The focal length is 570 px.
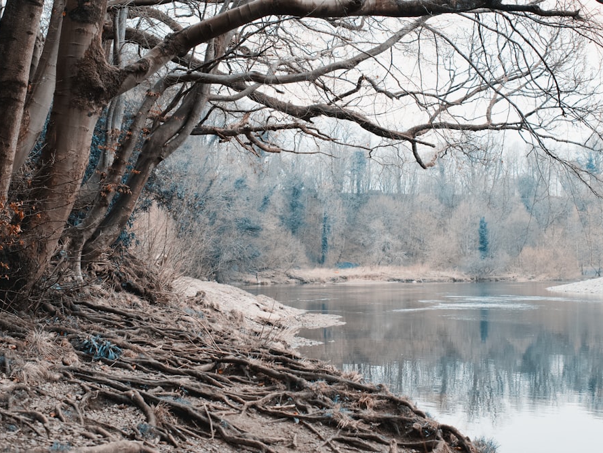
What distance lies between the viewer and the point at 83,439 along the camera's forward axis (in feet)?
11.2

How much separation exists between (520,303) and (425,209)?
33.6 m

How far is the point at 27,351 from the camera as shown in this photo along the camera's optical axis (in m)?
4.75

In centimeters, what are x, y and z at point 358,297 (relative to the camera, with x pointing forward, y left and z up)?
(2611, -258, -320)

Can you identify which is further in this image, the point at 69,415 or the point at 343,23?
the point at 343,23

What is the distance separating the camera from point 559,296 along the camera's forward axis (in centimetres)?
2631

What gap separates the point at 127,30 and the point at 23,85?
15.1 feet

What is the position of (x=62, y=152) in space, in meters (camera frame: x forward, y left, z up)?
(5.44, 2.29, 0.71)

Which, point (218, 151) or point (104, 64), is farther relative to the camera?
point (218, 151)

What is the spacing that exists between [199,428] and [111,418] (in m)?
0.69

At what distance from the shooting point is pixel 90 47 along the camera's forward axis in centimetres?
533

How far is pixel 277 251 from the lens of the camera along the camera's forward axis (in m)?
41.3

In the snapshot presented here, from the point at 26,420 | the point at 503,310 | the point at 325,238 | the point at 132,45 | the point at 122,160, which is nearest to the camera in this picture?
the point at 26,420

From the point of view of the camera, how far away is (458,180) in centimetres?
5742

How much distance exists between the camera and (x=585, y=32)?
575 centimetres

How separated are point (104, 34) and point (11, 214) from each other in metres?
3.83

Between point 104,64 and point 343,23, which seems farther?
point 343,23

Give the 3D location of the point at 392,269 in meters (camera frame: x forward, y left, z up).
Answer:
(43.97, -6.94, -3.26)

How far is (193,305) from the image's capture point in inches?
445

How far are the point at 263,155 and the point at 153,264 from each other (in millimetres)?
16873

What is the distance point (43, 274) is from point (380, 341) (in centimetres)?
843

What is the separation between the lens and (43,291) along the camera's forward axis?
615cm

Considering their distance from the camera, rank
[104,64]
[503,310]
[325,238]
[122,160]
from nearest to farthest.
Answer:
[104,64]
[122,160]
[503,310]
[325,238]
